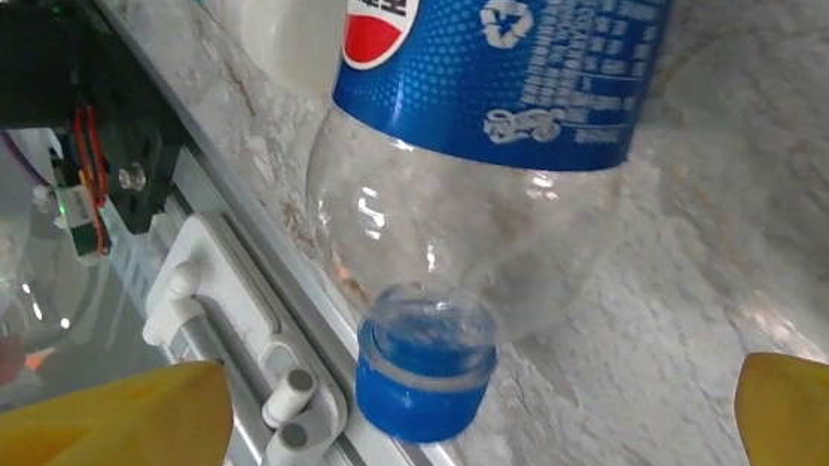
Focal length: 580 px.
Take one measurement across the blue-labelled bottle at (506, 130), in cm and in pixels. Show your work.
Actual size ~ 5.0 cm
Edge pixels: (334, 100), (625, 151)
Size in the image = sqrt((625 - 334)**2 + (151 - 100)**2) = 295 px
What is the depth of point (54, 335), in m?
0.412
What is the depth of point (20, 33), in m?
0.270
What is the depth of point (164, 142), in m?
0.255
